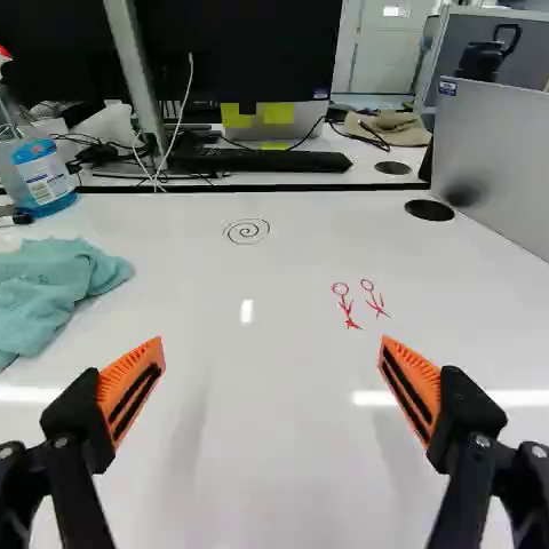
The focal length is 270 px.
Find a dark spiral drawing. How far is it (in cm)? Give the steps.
Location: (247, 232)
Endpoints: (222, 233), (269, 230)
Apparent span = sqrt((269 - 222)^2 + (233 - 230)^2) = 47 px
Real span: about 8.0 cm
Depth = focal length * real span / apparent span = 270 * 8.0 / 47 = 46.0 cm
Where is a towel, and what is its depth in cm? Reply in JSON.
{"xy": [12, 300], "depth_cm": 30.5}
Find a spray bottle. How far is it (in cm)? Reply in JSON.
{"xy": [30, 154], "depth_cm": 45.6}
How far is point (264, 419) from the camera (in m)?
0.222
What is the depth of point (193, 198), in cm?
57.1
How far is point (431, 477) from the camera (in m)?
0.192
